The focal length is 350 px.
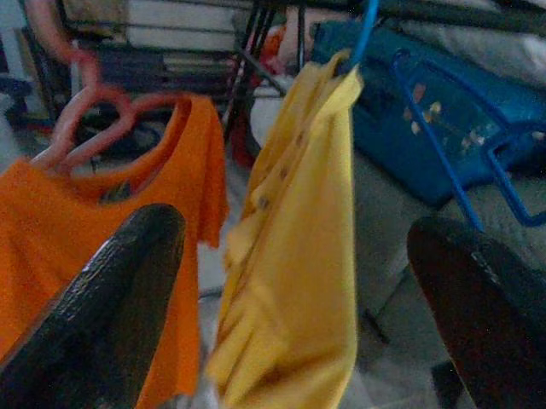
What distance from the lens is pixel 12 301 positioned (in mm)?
267

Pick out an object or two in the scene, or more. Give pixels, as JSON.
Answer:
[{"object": "blue hanger", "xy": [444, 161]}]

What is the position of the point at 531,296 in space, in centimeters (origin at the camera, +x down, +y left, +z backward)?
(1.7, -4.6, -6.2)

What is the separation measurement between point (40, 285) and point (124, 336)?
0.265 meters

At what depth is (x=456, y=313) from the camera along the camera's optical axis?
78mm

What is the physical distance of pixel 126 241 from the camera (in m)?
0.074

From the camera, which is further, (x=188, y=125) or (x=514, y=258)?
(x=188, y=125)

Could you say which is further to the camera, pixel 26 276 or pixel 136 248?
pixel 26 276

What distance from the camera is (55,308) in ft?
0.196

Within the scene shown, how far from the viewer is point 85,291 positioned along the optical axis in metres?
0.061

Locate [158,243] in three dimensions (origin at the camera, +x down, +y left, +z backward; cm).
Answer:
(0.9, 2.7, -7.9)

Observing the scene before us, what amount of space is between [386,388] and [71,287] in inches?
36.03

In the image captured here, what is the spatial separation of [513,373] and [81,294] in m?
0.079

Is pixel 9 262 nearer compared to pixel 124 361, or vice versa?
pixel 124 361

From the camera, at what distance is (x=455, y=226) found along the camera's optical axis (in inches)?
3.39

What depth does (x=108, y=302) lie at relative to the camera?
0.060 m

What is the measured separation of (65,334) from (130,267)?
0.017m

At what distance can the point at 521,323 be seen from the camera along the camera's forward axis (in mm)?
60
